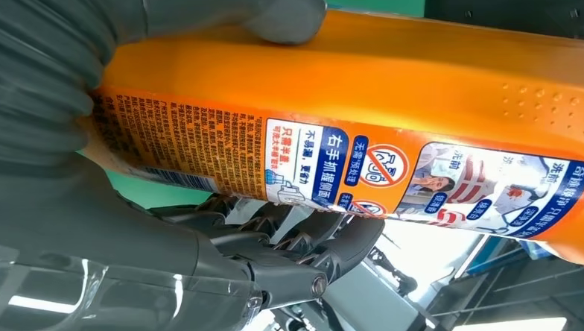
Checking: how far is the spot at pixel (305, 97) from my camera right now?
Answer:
Roughly 90 mm.
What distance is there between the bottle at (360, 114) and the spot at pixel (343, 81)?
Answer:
Roughly 10 mm.
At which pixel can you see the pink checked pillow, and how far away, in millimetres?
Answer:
Pink checked pillow not visible.
